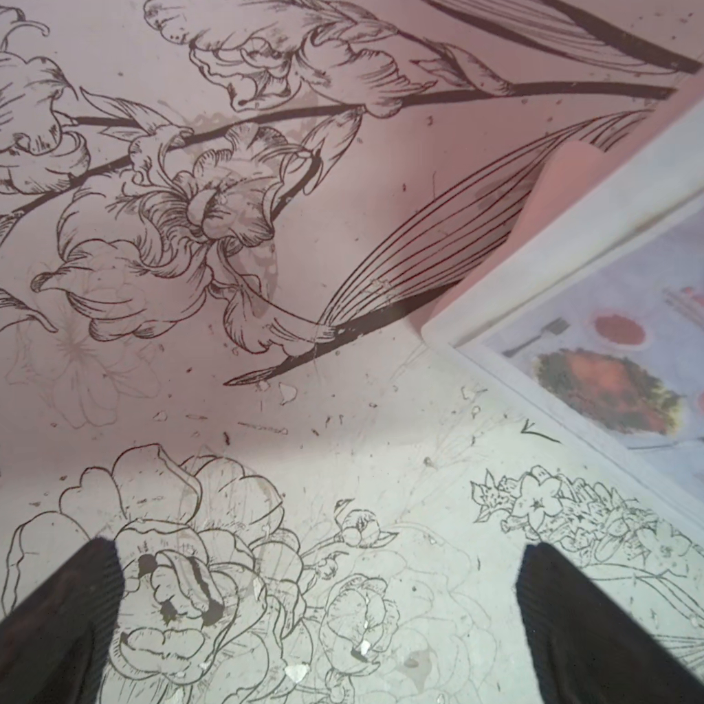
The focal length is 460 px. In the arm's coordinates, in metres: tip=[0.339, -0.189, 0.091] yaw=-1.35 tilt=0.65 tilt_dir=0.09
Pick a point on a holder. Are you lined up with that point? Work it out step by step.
Holder: pixel (577, 201)
Where the gripper would land if it went straight down: (304, 490)
Offset right in the image ≈ 0.053 m
Offset up in the image ≈ 0.070 m
Image right, in the arm's axes = (cos(yaw), sin(yaw)) = (cos(-1.35), sin(-1.35)) = (0.219, -0.976)
Image up, in the arm's axes = (-sin(yaw), cos(yaw)) = (0.976, 0.219)
Move = offset right × image right + offset up × image up = 0.053 × (0.219, -0.976) + 0.070 × (0.976, 0.219) = (0.080, -0.036) m
Goal = tip + move = (0.339, -0.189) + (0.080, -0.036) = (0.419, -0.225) m
Distance to move = √(0.080² + (-0.036)²) = 0.088 m
Lined up (within 0.02 m)? 0.088 ≥ 0.02, so no
